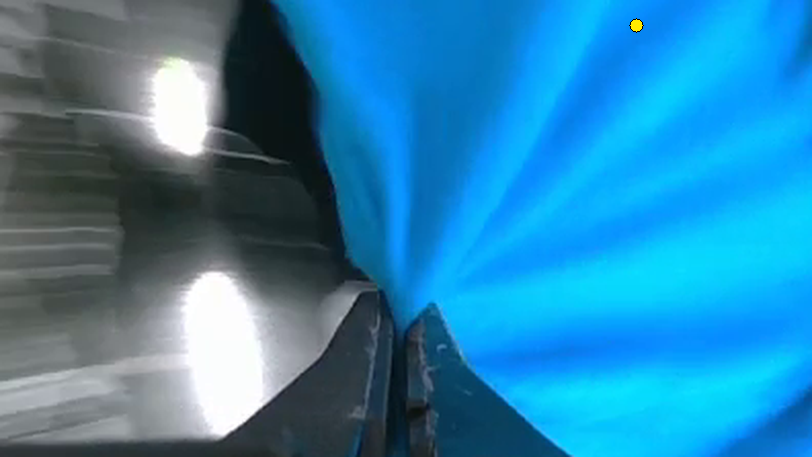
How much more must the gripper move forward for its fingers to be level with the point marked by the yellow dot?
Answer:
About 10.7 centimeters.
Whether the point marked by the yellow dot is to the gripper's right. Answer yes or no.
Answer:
Yes.
